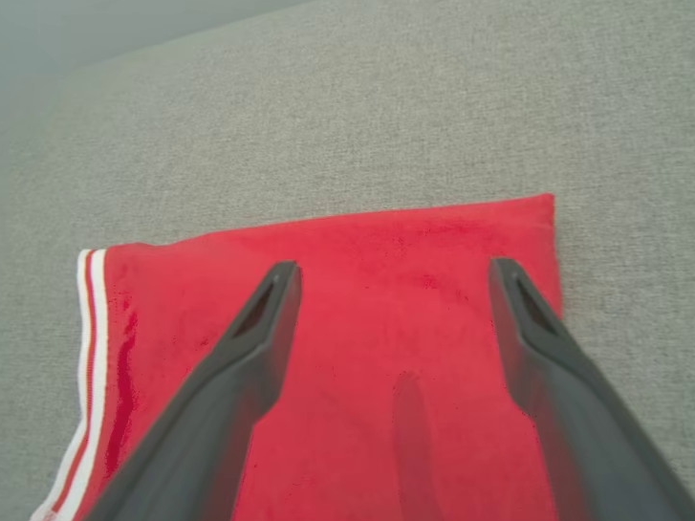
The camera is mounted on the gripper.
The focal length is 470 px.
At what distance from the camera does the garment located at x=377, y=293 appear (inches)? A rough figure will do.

8

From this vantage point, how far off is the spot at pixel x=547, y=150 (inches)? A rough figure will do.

9

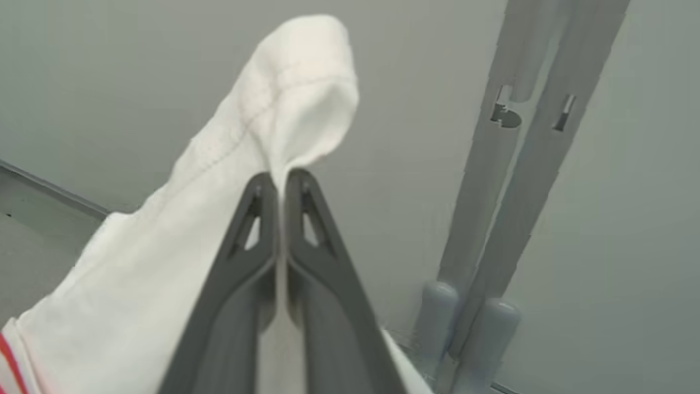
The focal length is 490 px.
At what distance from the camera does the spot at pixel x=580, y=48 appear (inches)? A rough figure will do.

16

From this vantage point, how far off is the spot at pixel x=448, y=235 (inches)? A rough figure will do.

22

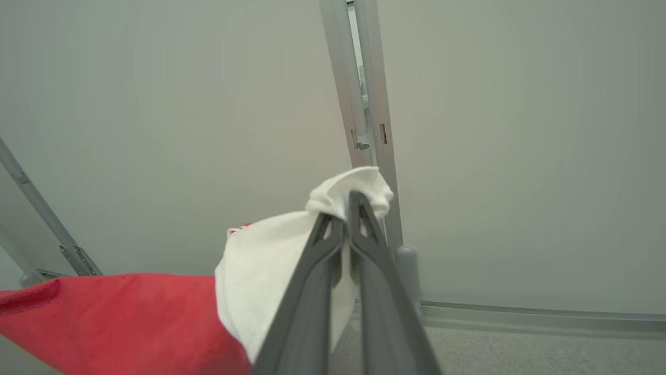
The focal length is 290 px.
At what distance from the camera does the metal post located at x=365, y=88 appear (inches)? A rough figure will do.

17

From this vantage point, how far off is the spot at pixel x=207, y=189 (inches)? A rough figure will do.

23

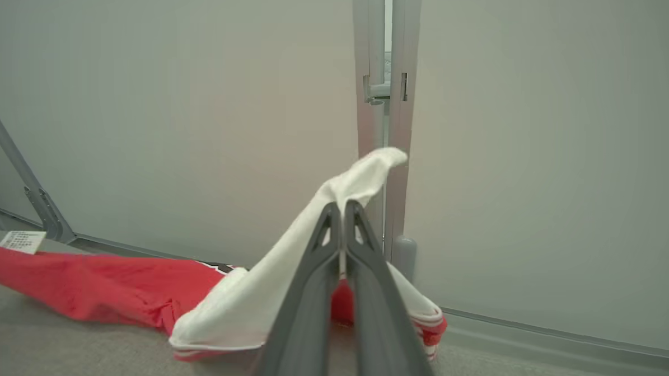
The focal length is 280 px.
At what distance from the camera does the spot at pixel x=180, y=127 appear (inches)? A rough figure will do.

19

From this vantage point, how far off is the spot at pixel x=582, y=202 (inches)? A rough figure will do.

14

